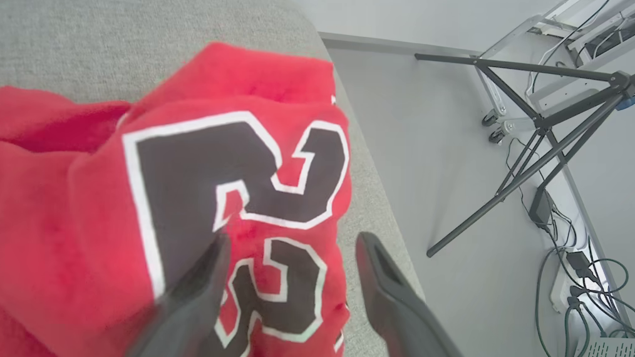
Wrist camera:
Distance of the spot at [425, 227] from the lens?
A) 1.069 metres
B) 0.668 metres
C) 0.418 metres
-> A
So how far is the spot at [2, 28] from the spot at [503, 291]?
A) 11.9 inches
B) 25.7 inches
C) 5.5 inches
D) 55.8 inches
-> D
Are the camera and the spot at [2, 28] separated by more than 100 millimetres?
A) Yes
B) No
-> A
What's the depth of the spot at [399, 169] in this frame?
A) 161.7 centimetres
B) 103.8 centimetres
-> B
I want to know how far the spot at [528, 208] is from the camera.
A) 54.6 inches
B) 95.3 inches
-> A
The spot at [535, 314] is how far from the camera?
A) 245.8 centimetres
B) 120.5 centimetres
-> B
